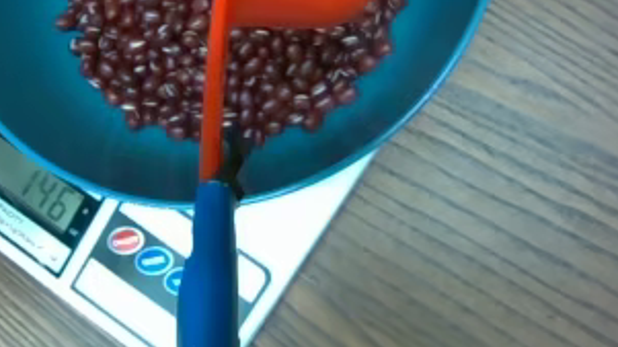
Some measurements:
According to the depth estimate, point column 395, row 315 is 0.274 m from the camera.
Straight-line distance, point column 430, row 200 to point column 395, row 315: 0.048 m.
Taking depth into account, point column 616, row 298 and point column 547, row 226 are 0.036 m apart.
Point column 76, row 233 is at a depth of 0.265 m.
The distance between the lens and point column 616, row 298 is 0.268 m.
